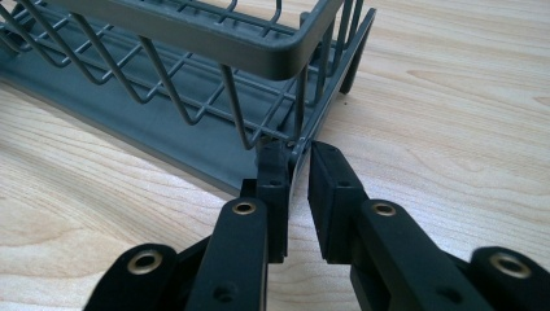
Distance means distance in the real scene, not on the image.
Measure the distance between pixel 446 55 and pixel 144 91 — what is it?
20.3 cm

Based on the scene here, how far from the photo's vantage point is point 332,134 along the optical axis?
0.17 m

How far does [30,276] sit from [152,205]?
0.06 m

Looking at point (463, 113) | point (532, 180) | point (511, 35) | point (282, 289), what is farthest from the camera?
point (511, 35)

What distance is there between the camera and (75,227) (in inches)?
5.71

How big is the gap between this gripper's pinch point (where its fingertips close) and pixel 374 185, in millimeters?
59

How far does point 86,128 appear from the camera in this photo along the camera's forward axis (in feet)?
0.58

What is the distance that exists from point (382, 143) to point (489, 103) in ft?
0.26

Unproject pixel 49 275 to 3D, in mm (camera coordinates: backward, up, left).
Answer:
(-134, -58, 108)

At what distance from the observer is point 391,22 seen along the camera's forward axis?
21.7 cm

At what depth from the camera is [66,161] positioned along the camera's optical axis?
0.17 m

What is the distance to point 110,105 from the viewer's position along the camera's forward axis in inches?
6.57

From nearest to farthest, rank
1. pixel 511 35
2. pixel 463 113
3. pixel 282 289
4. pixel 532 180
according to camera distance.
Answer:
pixel 282 289, pixel 532 180, pixel 463 113, pixel 511 35

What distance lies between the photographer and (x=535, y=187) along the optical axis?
0.15 meters

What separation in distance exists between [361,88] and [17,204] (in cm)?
21.1

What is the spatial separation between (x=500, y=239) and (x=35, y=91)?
10.83 inches

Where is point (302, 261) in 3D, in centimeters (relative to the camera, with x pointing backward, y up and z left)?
(-13.3, -5.0, -1.3)

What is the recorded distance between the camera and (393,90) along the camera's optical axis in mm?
183

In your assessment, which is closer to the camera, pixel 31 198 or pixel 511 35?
pixel 31 198

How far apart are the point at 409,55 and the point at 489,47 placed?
0.193 ft

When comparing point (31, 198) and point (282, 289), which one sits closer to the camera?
point (282, 289)

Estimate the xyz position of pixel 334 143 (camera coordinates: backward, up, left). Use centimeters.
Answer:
(-16.4, 0.7, -3.5)

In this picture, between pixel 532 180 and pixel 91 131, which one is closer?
pixel 532 180

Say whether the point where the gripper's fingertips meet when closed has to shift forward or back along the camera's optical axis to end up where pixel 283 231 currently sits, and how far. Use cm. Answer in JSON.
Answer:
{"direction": "back", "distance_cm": 3.4}

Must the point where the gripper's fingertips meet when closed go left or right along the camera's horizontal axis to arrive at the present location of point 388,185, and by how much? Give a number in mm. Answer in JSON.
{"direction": "right", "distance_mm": 52}

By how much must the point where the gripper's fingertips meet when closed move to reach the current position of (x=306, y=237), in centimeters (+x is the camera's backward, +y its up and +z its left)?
(-2.6, -3.4, -0.7)

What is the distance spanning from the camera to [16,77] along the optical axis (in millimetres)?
182
